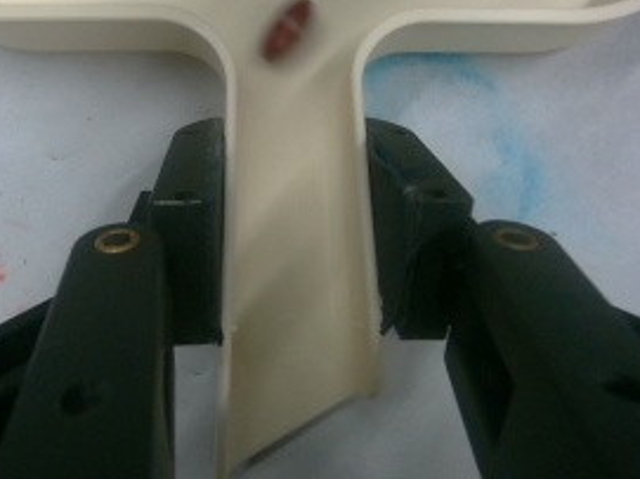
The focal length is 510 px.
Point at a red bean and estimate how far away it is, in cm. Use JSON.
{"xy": [284, 34], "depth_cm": 10.9}
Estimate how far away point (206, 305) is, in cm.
7.9
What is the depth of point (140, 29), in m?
0.096
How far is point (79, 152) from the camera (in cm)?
11.3
